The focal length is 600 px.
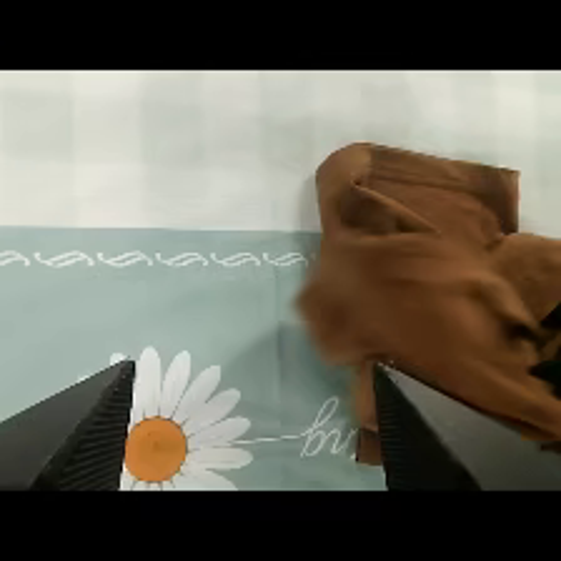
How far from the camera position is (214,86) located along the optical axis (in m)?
0.382

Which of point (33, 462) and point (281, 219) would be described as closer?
point (33, 462)

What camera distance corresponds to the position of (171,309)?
0.361 metres

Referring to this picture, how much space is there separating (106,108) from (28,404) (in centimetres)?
17.6

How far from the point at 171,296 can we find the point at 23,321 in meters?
0.084

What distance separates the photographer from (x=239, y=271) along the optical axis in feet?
1.242

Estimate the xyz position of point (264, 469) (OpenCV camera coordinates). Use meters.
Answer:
(0.002, 0.111, 0.371)

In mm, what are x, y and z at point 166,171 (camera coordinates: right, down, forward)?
(-58, -72, 367)

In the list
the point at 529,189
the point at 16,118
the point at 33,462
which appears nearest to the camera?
the point at 33,462

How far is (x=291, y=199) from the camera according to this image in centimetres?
39.5

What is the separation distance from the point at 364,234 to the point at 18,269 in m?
0.202

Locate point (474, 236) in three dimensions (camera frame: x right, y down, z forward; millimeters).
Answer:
(151, -38, 425)

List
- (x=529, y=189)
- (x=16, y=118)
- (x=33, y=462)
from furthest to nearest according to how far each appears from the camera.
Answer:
1. (x=529, y=189)
2. (x=16, y=118)
3. (x=33, y=462)

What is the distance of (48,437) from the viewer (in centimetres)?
8.4

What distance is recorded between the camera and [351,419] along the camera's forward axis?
0.396 m

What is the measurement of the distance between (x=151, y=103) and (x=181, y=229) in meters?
0.078

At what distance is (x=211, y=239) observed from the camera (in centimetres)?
37.4

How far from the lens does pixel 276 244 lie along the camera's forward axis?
389 millimetres

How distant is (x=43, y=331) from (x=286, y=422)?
6.15 inches

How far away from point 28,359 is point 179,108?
17.4 cm

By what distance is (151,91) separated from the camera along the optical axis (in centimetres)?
36.7

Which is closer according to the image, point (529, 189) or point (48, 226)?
point (48, 226)
